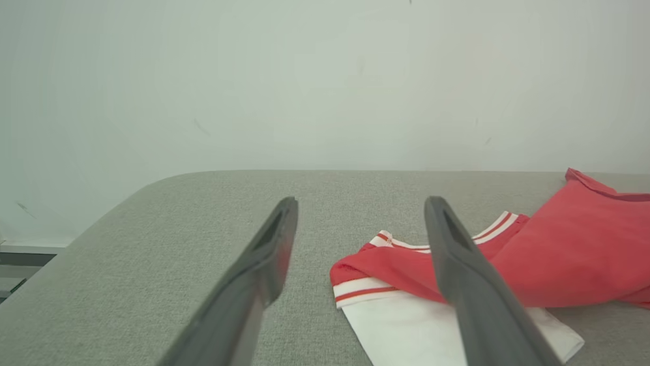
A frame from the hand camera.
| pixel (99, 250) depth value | 34.7 centimeters |
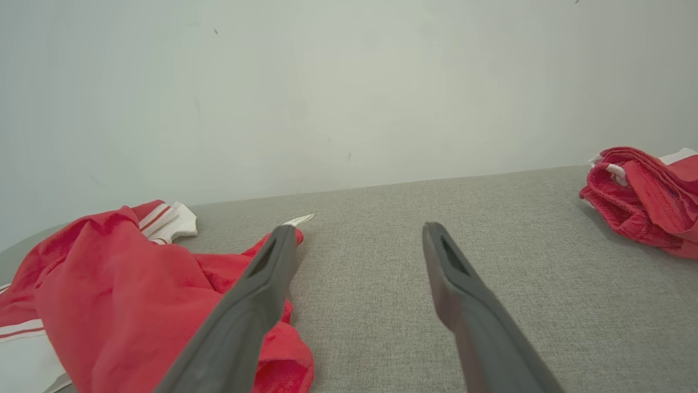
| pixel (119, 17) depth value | 59.2 centimeters |
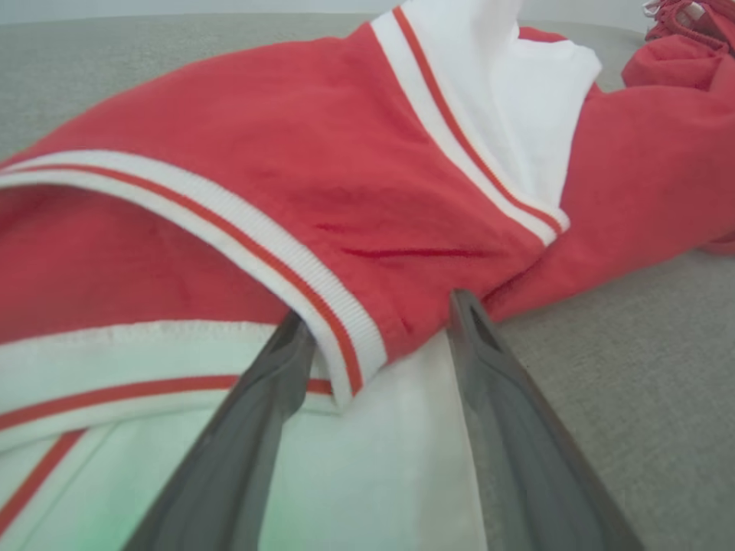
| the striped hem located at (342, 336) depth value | 9.8 centimeters |
